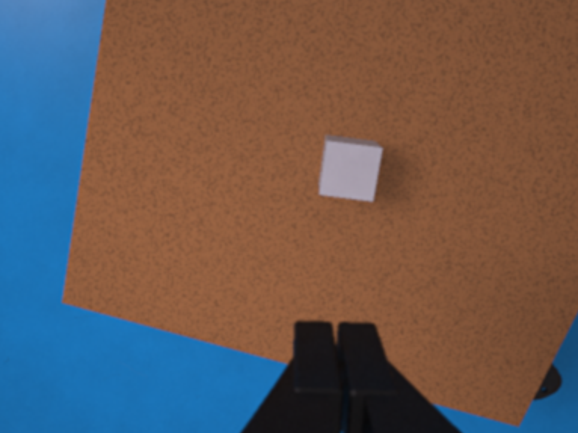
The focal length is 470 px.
Prompt: Next: the point at 181,331 or the box near 403,62, which is closer to the camera?
Response: the box near 403,62

Prompt: What depth would a depth sensor at the camera report for the point at 0,302? Round it.
Response: 31 centimetres

Prompt: Say which is nearer to the lens: the point at 129,296 or the cube near 349,168.
Response: the cube near 349,168

Prompt: Tell me how far into the scene the point at 489,138 sits, measured from the camera. Round it.
Response: 20 centimetres

Prompt: How far off is the point at 319,116 from whoever took this picture? Round it.
Response: 20 centimetres

Prompt: Taking depth into account, what's the distance between the cube near 349,168 and the box near 403,62? Round it.
Response: 5 centimetres

Prompt: I want to know how far the point at 519,353 is from the camera. Round it.
Response: 23 centimetres

